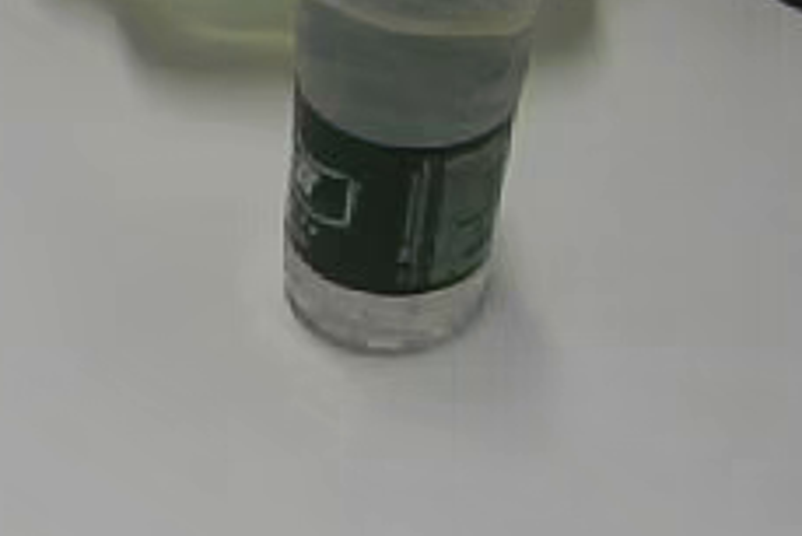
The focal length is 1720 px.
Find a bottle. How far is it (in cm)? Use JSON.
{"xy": [418, 5], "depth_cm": 40.5}
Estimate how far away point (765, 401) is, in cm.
48.2
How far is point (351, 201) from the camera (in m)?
0.45
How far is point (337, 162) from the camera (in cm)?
44.3
